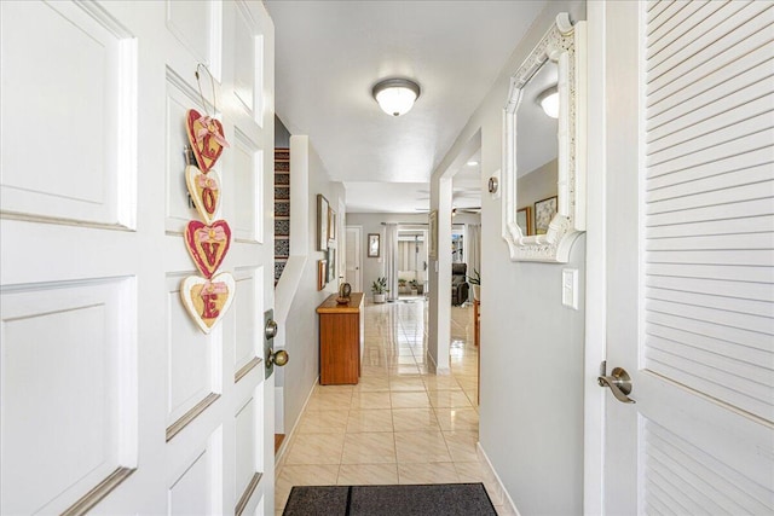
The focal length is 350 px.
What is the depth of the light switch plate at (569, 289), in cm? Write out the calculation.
Endpoints: (570, 268), (569, 308)
Real size ≈ 13.4 cm
Apparent size = √((570 - 569)² + (308 - 268)²) = 40 px
Depth = focal length × real size / apparent size = 350 × 13.4 / 40 = 117.2 cm
